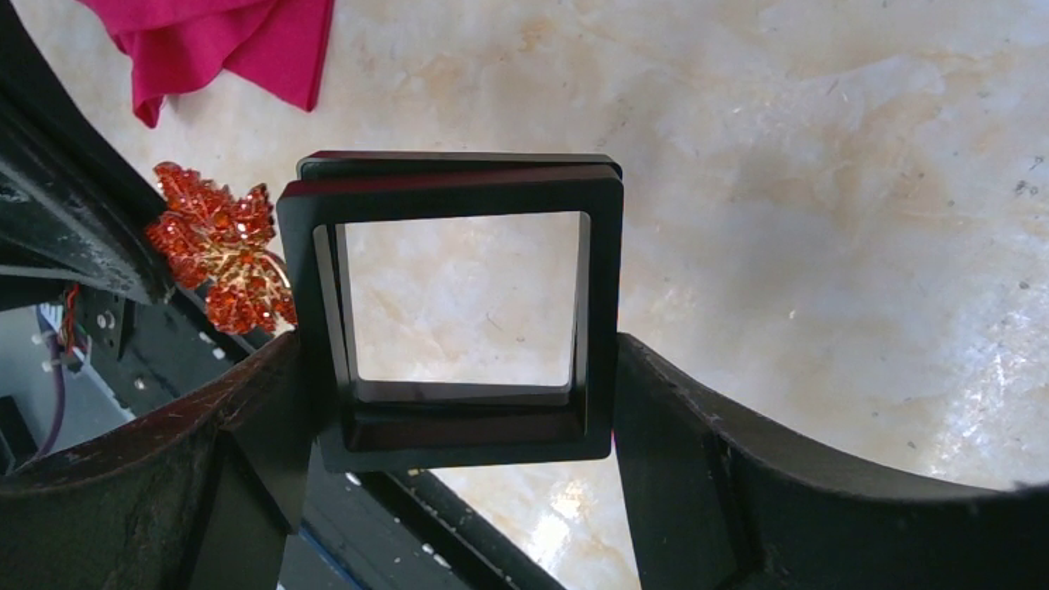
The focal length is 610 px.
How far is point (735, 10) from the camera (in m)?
0.193
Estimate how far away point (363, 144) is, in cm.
29.2
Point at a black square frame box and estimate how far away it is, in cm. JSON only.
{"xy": [393, 424], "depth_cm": 14.5}
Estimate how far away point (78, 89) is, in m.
0.440
